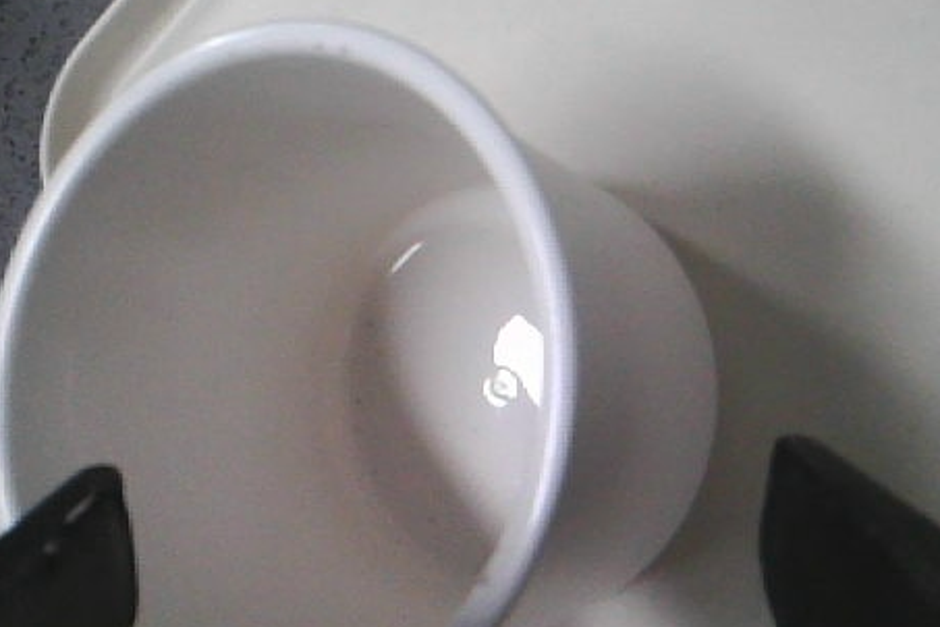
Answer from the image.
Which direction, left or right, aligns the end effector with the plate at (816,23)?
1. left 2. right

2

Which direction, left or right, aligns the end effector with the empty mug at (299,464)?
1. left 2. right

1

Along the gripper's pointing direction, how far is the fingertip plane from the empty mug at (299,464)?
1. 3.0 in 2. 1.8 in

1

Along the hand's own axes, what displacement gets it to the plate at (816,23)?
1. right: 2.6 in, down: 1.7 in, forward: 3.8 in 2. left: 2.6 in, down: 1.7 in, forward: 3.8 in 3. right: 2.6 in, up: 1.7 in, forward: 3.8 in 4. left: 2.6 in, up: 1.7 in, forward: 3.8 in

3

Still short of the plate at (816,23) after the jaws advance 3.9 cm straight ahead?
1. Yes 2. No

1

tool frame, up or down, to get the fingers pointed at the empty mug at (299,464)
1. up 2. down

2

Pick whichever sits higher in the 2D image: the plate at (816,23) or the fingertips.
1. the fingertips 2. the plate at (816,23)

2

